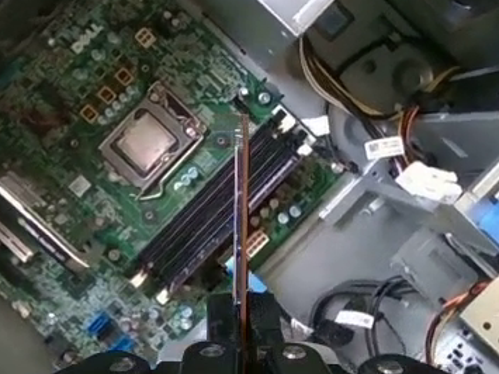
gripper opening for the CPU socket: 0.067m
the green motherboard camera depth: 0.402m
